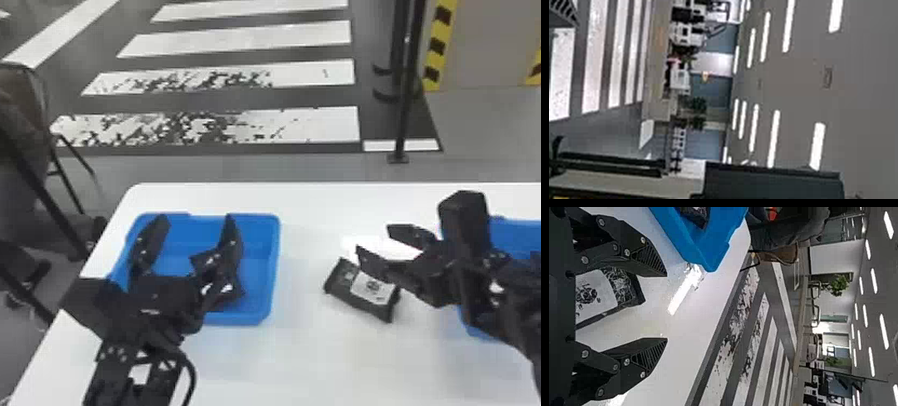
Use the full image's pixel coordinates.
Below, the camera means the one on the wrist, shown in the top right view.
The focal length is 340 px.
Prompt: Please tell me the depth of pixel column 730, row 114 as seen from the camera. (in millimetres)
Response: 12874 mm

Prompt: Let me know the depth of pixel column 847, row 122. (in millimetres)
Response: 3744 mm

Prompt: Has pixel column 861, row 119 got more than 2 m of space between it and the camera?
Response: Yes

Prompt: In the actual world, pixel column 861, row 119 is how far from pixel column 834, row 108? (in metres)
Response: 0.70 m

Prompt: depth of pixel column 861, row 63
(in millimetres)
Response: 3630 mm

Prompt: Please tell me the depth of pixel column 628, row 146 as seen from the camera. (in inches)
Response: 219 in

